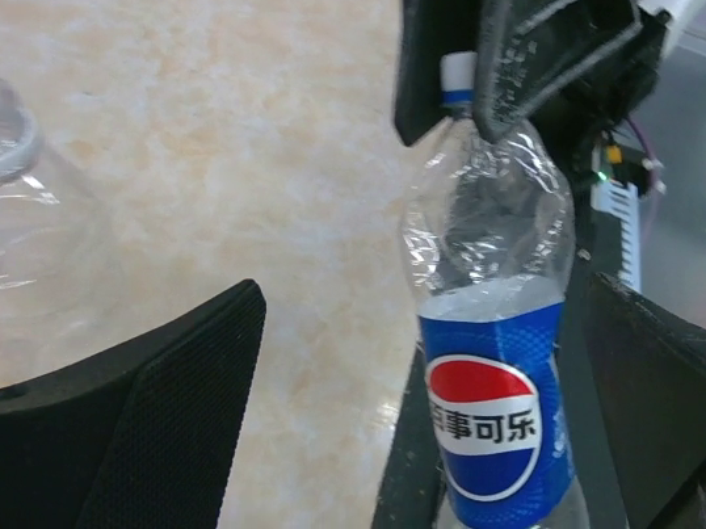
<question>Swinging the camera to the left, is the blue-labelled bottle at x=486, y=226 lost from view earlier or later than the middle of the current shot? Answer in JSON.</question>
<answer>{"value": "earlier"}</answer>
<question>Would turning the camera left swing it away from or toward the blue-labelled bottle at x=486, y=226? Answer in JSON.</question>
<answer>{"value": "away from"}</answer>
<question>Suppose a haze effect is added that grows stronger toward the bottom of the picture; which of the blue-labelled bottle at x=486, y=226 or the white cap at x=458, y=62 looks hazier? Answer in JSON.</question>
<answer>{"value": "the blue-labelled bottle"}</answer>
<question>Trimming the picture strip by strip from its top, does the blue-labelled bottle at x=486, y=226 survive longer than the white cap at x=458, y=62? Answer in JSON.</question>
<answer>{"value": "yes"}</answer>
